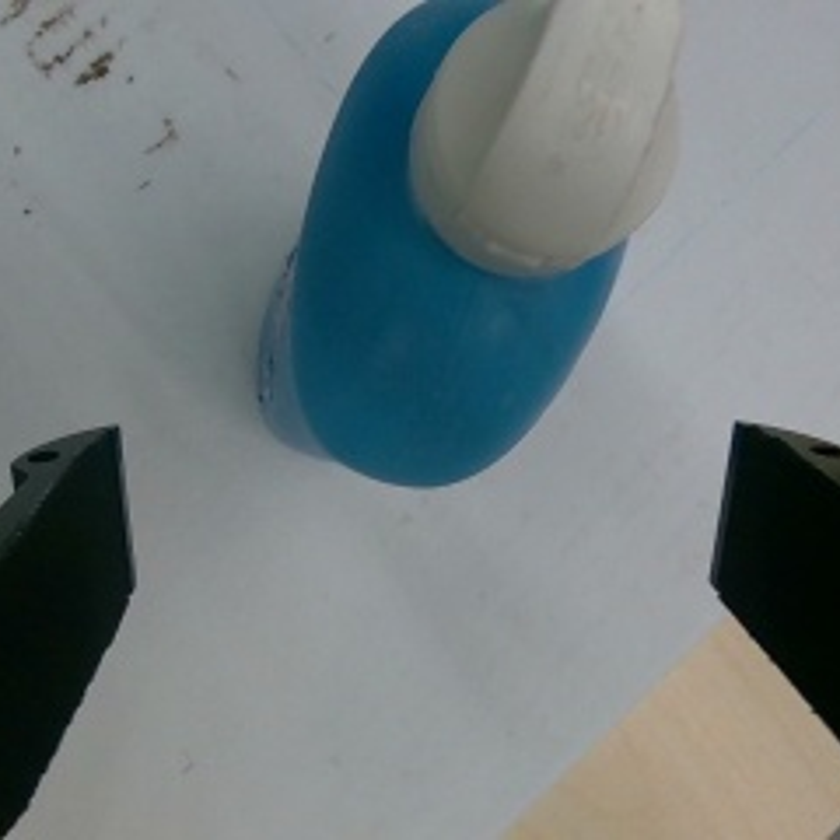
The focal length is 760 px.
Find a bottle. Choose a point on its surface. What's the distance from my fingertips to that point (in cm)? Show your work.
Where the fingertips would meet: pixel (402, 464), depth ≈ 11.2 cm
Bottle: pixel (495, 169), depth ≈ 9.0 cm
Forward = object depth - fingertip depth = 9.0 - 11.2 = -2.2 cm
Right of the fingertips ≈ 0.9 cm
Down from the fingertips ≈ -3.6 cm
Straight-line distance = sqrt(forward^2 + right^2 + down^2) = sqrt((-2.2)^2 + 0.9^2 + (-3.6)^2) = 4.3 cm
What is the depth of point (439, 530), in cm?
28.6
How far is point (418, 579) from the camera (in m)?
0.28
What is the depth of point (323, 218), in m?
0.12
